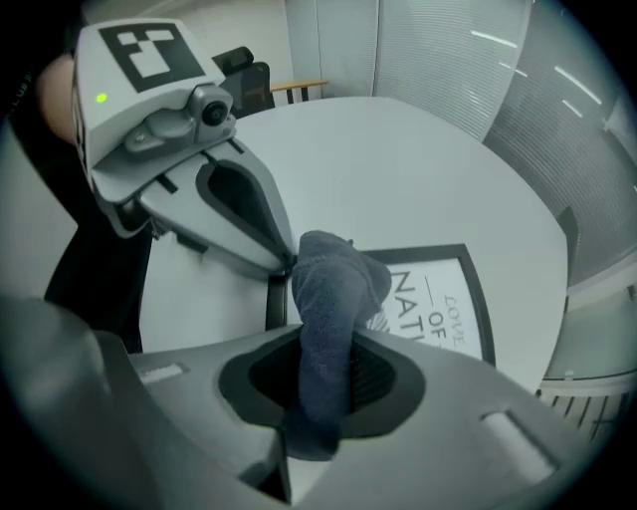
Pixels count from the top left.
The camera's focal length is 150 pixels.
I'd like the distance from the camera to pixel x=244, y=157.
10.1 cm
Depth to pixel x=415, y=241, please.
15.7 cm
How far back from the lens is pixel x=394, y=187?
19.7 cm
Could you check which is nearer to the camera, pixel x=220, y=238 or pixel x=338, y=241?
pixel x=220, y=238
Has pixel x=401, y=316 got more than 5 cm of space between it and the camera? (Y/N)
Y
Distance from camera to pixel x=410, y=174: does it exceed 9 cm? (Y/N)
Y
